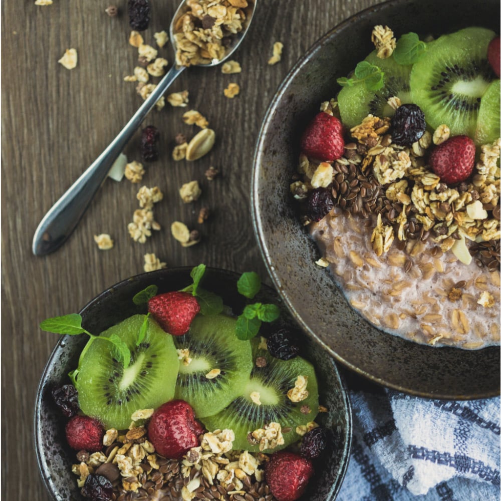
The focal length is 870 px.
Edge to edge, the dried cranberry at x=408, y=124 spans 0.015 m.
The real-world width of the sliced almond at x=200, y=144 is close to 0.010 m.
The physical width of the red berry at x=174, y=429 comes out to 0.024 m.
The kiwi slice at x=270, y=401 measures 0.048 m across.
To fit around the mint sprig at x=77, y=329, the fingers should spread 0.020 m.
